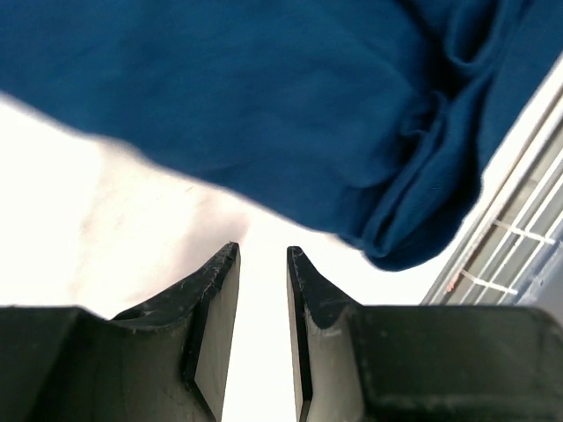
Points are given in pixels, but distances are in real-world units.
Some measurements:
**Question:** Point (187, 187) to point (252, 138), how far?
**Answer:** roughly 1.5 in

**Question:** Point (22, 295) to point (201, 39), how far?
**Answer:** roughly 5.3 in

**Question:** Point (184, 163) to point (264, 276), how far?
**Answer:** roughly 3.2 in

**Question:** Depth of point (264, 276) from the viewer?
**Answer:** roughly 7.7 in

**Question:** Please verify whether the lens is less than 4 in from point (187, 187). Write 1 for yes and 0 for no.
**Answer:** 0

